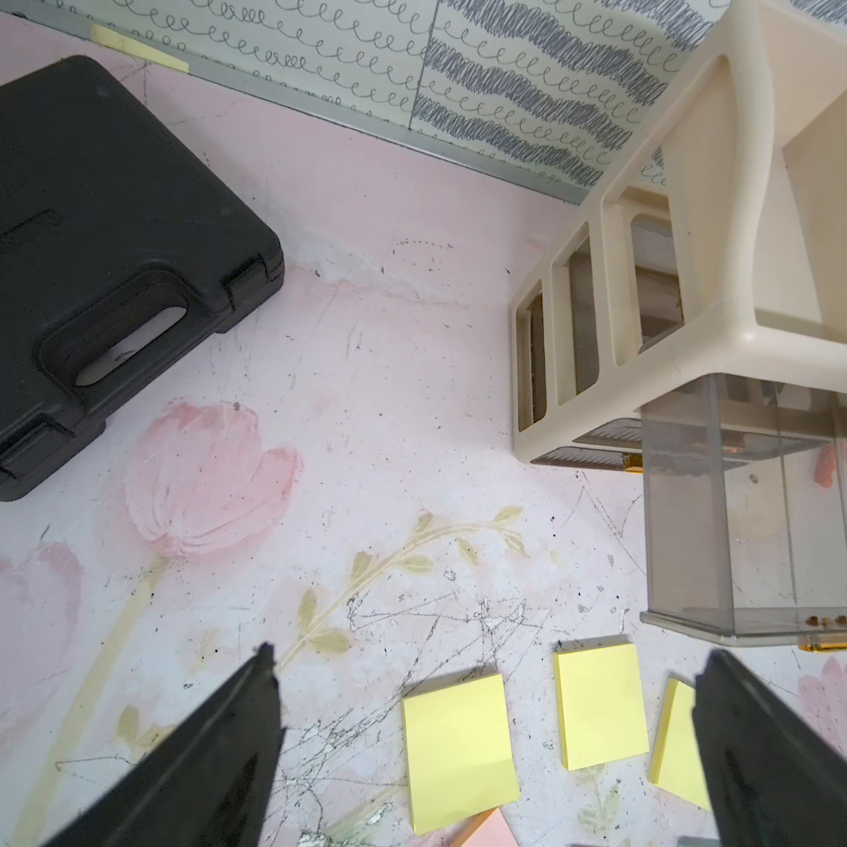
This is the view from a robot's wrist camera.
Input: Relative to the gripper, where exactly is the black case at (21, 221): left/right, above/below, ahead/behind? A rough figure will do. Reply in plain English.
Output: Using the gripper's own axes, the move from the fingertips to the black case at (21, 221) is 284 millimetres to the left, 55 millimetres up and 243 millimetres forward.
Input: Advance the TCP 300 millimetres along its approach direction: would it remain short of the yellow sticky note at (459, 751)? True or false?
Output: False
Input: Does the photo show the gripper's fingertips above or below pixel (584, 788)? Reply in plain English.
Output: In the photo, the gripper's fingertips are above pixel (584, 788).
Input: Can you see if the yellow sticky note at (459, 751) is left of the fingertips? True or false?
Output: True
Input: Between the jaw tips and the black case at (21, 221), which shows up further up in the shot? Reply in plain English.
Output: In the shot, the black case at (21, 221) appears further up.
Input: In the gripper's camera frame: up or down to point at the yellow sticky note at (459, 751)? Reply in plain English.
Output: Pointing the TCP at the yellow sticky note at (459, 751) means moving it in the image down.
